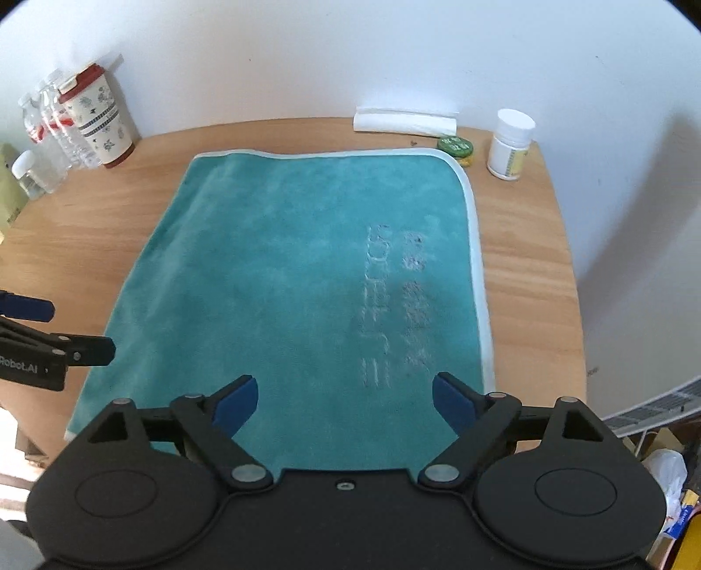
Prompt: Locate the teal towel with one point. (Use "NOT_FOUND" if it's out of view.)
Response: (307, 281)

